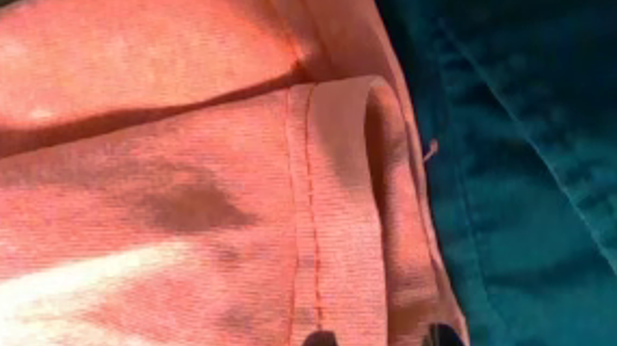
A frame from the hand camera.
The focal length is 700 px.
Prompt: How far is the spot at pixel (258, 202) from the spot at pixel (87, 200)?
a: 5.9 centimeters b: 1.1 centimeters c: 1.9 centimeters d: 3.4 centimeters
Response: d

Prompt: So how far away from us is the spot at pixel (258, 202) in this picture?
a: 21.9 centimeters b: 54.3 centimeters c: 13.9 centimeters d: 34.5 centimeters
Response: c

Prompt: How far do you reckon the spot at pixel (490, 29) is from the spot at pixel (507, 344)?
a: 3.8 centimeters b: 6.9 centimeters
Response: b

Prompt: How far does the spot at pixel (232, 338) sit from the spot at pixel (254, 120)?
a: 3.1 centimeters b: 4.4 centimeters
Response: b

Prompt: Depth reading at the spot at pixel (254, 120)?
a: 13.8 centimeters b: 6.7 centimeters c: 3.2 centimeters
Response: a

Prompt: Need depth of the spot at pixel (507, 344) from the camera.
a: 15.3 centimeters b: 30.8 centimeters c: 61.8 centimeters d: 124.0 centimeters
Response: a

